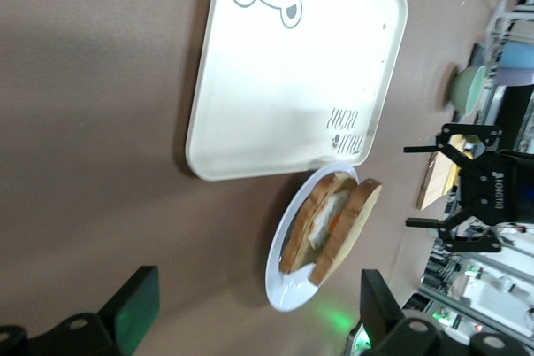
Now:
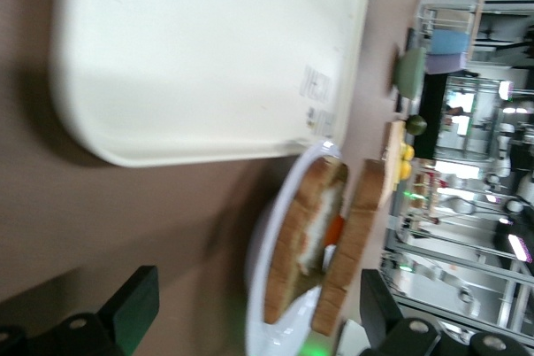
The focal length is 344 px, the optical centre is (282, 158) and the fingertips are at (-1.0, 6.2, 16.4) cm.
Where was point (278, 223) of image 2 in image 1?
[294, 213]
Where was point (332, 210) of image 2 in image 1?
[334, 209]
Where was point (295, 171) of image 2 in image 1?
[309, 181]
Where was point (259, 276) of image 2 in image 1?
[280, 243]
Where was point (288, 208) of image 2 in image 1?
[301, 204]
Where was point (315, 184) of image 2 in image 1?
[322, 191]
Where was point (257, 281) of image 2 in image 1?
[278, 245]
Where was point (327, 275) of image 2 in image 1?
[323, 250]
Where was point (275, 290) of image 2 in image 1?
[291, 254]
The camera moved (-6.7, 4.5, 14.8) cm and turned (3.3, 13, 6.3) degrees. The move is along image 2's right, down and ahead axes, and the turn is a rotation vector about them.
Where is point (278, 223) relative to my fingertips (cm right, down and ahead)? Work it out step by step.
In image 1: (294, 213)
Lens distortion: small
Corrected for the turn = (294, 213) rotated by (-3.3, -13, -6.3) degrees = (222, 237)
Disparity in x = 222 - 278 = -56 px
Pixels from centre = 222 - 282 = -60 px
Depth = (focal length * move right - pixels from centre * move ahead) / disparity = (344 * (-6.7) - (-60) * 14.8) / (-56) = (-2304.8 - (-888)) / (-56) = -1416.8 / (-56) = 25.3 cm
Right of the camera = (x - centre x) * depth / focal length = (278 - 282) * 25.3 / 344 = -0.3 cm
Down from the camera = (y - centre y) * depth / focal length = (223 - 158) * 25.3 / 344 = 4.8 cm
Offset = (right, down, depth) - fingertips = (-0.3, 4.8, 25.3) - (-1.0, 6.2, 16.4) = (0.7, -1.4, 8.9) cm
Between the fingers? no
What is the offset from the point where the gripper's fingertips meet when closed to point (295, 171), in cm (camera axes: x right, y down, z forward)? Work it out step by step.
In image 1: (309, 181)
Lens distortion: small
Corrected for the turn = (309, 181) rotated by (-3.3, -13, -6.3) degrees = (234, 202)
Disparity in x = 234 - 295 = -61 px
Pixels from centre = 234 - 282 = -48 px
Depth = (focal length * move right - pixels from centre * move ahead) / disparity = (344 * (-6.7) - (-48) * 14.8) / (-61) = (-2304.8 - (-710.4)) / (-61) = -1594.4 / (-61) = 26.1 cm
Right of the camera = (x - centre x) * depth / focal length = (295 - 282) * 26.1 / 344 = 1.0 cm
Down from the camera = (y - centre y) * depth / focal length = (171 - 158) * 26.1 / 344 = 1.0 cm
Offset = (right, down, depth) - fingertips = (1.0, 1.0, 26.1) - (-1.0, 6.2, 16.4) = (2.0, -5.2, 9.7) cm
Between the fingers? no
